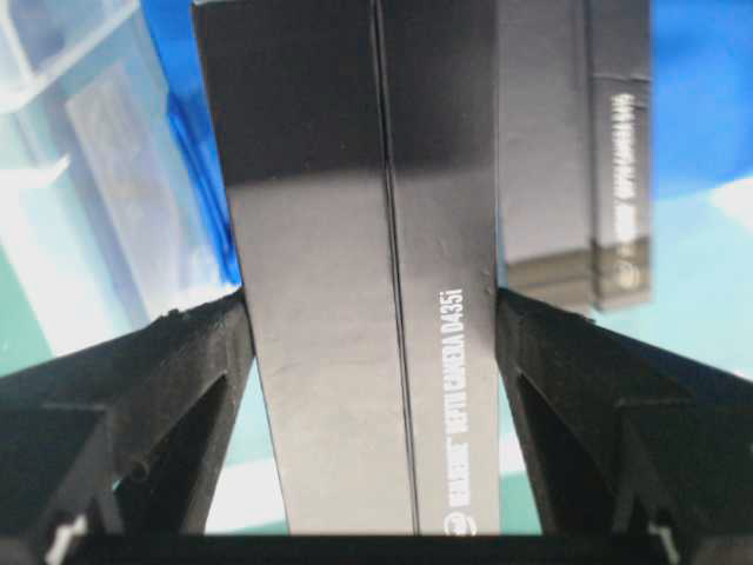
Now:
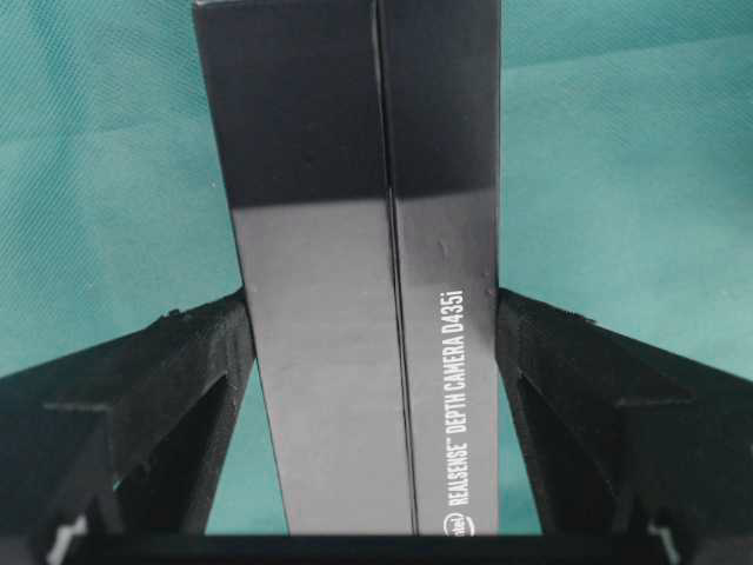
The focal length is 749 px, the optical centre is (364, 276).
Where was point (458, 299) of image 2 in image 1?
moved
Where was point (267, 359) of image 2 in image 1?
moved
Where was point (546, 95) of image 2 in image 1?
hidden
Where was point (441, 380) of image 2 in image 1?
moved
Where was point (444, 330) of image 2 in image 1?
moved
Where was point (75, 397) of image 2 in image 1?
on the gripper
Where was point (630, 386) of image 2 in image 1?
on the gripper
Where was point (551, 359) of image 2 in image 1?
on the gripper
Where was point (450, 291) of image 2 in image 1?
moved
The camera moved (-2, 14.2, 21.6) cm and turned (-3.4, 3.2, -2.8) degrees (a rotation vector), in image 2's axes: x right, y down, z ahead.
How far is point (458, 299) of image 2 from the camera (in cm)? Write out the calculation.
In image 1: it moved, so can't triangulate
Estimated depth ≈ 15.3 cm
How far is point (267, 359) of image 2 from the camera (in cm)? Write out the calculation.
In image 1: it moved, so can't triangulate
Estimated depth ≈ 15.8 cm
